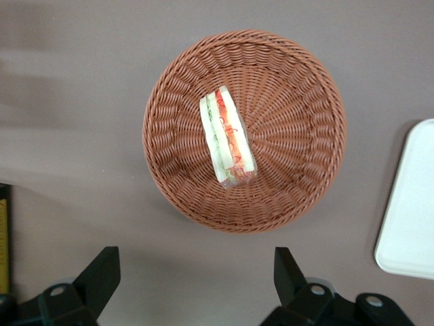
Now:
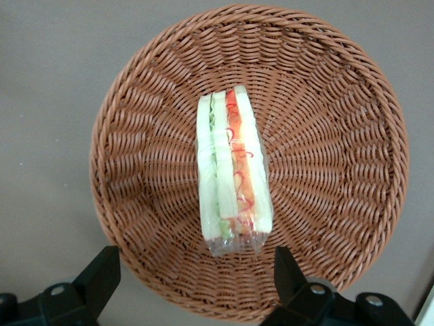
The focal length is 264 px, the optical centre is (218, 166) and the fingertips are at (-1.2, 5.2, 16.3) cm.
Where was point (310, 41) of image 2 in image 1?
[260, 45]
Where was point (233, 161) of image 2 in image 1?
[227, 137]
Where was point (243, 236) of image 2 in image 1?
[239, 176]
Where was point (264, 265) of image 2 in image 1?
[270, 196]
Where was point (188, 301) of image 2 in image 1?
[226, 226]
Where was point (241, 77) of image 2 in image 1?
[222, 78]
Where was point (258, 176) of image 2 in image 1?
[241, 142]
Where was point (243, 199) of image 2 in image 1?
[234, 156]
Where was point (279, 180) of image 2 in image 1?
[265, 139]
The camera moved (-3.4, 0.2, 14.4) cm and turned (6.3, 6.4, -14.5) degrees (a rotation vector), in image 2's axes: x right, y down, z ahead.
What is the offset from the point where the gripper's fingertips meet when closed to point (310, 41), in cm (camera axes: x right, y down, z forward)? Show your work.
In image 1: (260, 45)
Lens distortion: small
Without the rotation = (260, 45) rotated by (-6.3, -6.4, 14.5) degrees = (253, 90)
Parallax in x = 253 - 310 = -57 px
Pixels from centre = 253 - 218 = 35 px
Depth = (focal length × move right - pixels from centre × move ahead) / parallax = (264 × (-3.4) - 35 × 14.4) / (-57) = (-897.6 - 504) / (-57) = -1401.6 / (-57) = 24.6 cm
Right of the camera = (x - centre x) × depth / focal length = (310 - 218) × 24.6 / 264 = 8.6 cm
Down from the camera = (y - centre y) × depth / focal length = (41 - 166) × 24.6 / 264 = -11.6 cm
From the fingertips = (right, down, depth) - fingertips = (8.6, -11.6, 24.6) - (-1.2, 5.2, 16.3) = (9.8, -16.8, 8.3) cm
Would closing now pinch that exact spot? no
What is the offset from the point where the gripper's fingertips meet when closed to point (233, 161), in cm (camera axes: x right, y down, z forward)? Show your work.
In image 1: (227, 137)
Lens distortion: small
Without the rotation = (227, 137) rotated by (-6.3, -6.4, 14.5) degrees = (201, 165)
Parallax in x = 201 - 233 = -32 px
Pixels from centre = 201 - 218 = -17 px
Depth = (focal length × move right - pixels from centre × move ahead) / parallax = (264 × (-3.4) - (-17) × 14.4) / (-32) = (-897.6 - (-244.8)) / (-32) = -652.8 / (-32) = 20.4 cm
Right of the camera = (x - centre x) × depth / focal length = (233 - 218) × 20.4 / 264 = 1.2 cm
Down from the camera = (y - centre y) × depth / focal length = (161 - 166) × 20.4 / 264 = -0.4 cm
From the fingertips = (right, down, depth) - fingertips = (1.2, -0.4, 20.4) - (-1.2, 5.2, 16.3) = (2.4, -5.6, 4.1) cm
Would closing now pinch that exact spot? no
